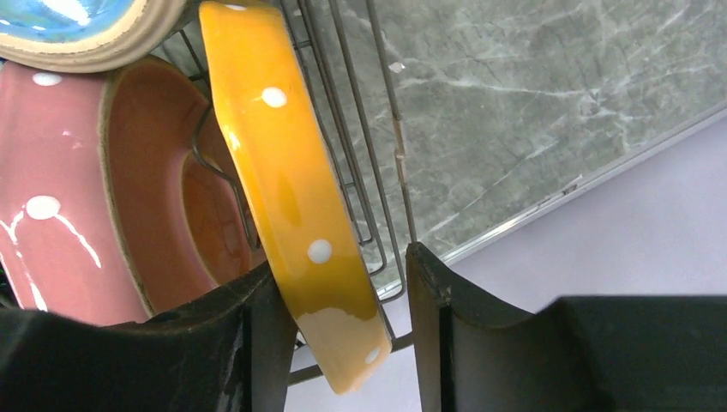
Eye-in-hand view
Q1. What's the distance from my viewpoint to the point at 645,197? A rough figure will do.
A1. 38 cm

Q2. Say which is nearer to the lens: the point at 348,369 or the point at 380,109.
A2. the point at 348,369

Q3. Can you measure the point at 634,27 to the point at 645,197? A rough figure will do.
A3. 18 cm

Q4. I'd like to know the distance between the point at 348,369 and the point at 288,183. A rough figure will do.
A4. 7 cm

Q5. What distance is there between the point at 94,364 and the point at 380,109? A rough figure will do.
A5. 26 cm

